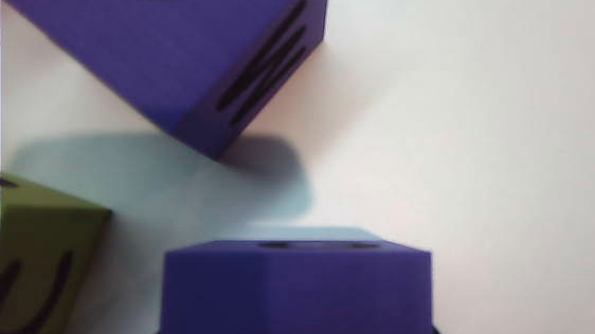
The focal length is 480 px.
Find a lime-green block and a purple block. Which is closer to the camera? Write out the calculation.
Lime-green block: at (50, 228), depth ≈ 10.4 cm
Purple block: at (269, 320), depth ≈ 8.2 cm
Compare the depths: 8.2 < 10.4
Answer: purple block
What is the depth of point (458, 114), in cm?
14.4
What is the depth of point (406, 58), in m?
0.145
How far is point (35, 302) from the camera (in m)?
0.108
